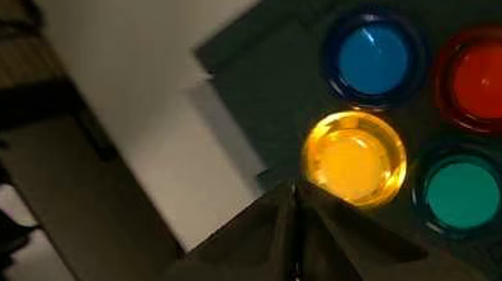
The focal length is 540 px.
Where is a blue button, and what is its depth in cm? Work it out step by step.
Pixel: (373, 53)
Edge pixels: (339, 59), (410, 59)
Size in pixels = 410 − 339 = 71 px
Actual size ≈ 2.1 cm
Distance = focal length × actual size / size in pixels = 540 × 2.1 / 71 = 16.0 cm
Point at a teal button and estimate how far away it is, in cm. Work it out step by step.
Pixel: (463, 195)
Edge pixels: (431, 210), (495, 178)
Size in pixels = √((495 − 431)² + (210 − 178)²) = 72 px
Actual size ≈ 2.1 cm
Distance = focal length × actual size / size in pixels = 540 × 2.1 / 72 = 15.8 cm
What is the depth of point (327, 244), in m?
0.101
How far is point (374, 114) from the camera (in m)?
0.175
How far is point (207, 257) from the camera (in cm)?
9.1
